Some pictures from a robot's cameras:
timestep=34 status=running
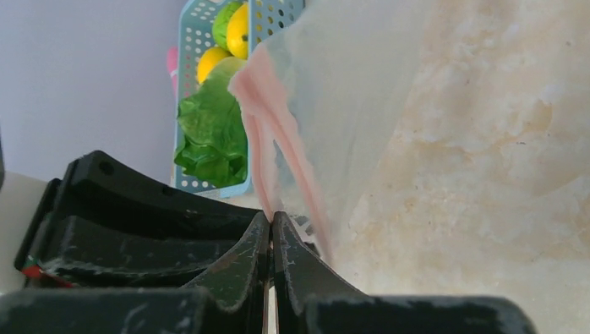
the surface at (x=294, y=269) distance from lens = 89 mm.
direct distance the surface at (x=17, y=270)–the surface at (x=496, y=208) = 276 mm.
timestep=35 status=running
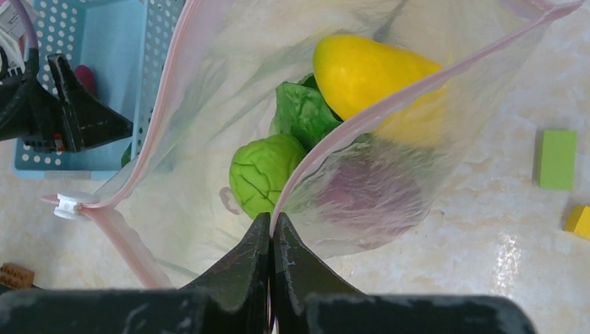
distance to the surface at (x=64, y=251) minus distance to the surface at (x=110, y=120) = 127 mm.
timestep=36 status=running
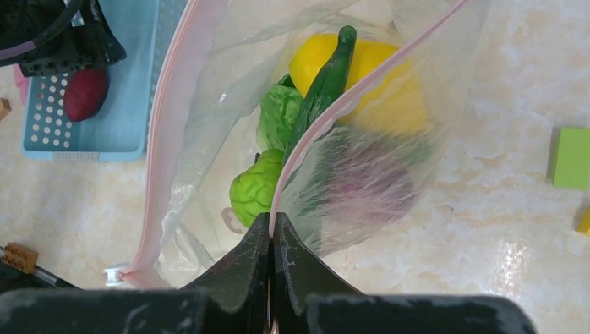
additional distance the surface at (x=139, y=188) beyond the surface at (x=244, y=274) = 415 mm.
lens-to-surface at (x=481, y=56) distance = 377 mm.
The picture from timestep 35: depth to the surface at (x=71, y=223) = 535 mm.
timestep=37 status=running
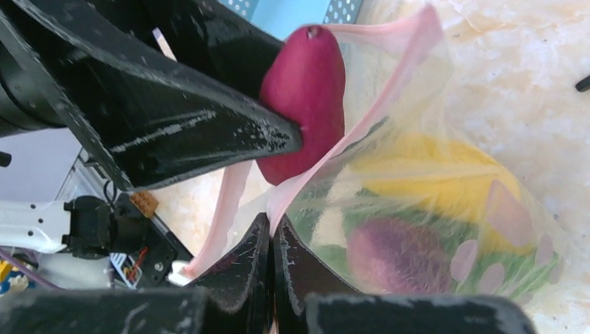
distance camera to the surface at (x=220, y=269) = 88 mm.
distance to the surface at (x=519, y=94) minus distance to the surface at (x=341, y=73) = 233 mm.
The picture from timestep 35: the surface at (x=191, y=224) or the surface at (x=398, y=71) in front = The surface at (x=398, y=71).
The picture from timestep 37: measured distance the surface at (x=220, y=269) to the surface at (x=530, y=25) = 441 mm.
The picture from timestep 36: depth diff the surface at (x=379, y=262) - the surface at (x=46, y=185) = -176 mm.
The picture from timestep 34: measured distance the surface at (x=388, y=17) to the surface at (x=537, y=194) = 201 mm.
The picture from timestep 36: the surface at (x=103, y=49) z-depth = 430 mm.
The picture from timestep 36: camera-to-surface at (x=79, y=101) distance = 500 mm.
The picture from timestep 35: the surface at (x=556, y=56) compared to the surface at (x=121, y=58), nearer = The surface at (x=556, y=56).
